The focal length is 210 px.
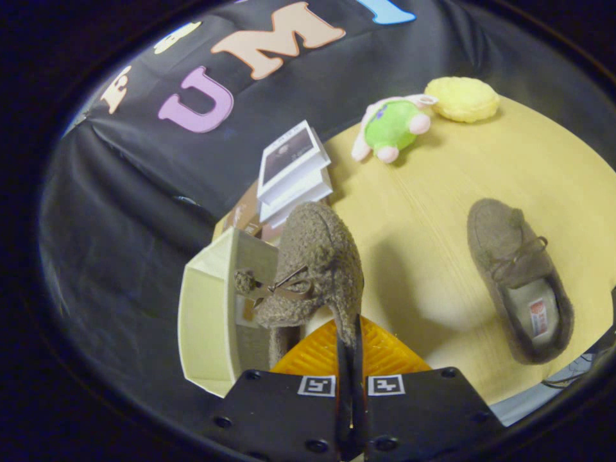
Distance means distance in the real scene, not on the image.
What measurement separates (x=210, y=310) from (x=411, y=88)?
980 millimetres

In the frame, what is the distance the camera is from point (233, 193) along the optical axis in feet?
3.373

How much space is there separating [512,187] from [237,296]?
0.433 metres

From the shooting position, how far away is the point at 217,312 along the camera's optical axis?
37.3 centimetres

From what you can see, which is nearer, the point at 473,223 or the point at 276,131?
the point at 473,223

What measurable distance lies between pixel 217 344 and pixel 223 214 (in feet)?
3.019

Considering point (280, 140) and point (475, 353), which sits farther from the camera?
point (280, 140)

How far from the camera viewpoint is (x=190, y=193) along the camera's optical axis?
990mm

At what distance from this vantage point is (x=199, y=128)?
718mm

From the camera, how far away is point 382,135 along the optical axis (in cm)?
34.6

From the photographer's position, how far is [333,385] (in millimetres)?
59

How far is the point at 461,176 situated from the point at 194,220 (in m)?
1.075

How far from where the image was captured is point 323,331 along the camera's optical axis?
119mm

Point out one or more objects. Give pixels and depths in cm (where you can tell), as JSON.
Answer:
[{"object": "brown fuzzy shoe", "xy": [314, 269]}, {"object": "yellow table", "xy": [437, 212], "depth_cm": 28.6}, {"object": "cream storage box", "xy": [209, 321], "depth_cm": 34.8}, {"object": "yellow round cushion", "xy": [462, 100], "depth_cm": 25.6}]

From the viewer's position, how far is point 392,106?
314mm

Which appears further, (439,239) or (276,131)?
(276,131)

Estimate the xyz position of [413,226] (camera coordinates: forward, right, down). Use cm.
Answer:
(30.5, 16.7, -1.0)

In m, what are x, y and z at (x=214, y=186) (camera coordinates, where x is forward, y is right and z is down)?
(0.979, -0.484, -0.257)
